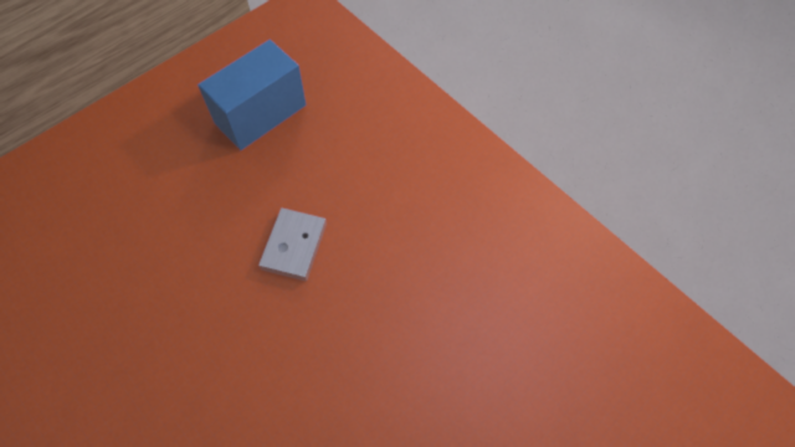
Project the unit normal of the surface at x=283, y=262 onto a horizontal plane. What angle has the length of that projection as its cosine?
89 deg.
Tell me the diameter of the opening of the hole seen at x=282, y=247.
1.1 centimetres.
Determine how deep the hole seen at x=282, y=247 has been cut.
0.5 centimetres.
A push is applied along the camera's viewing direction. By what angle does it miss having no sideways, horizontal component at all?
26 deg.
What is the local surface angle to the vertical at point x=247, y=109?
0 deg.
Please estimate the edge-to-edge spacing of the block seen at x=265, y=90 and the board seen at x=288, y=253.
9.2 centimetres.
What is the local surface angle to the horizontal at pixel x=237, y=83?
0 deg.
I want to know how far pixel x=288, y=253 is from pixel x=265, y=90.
16.9 centimetres.
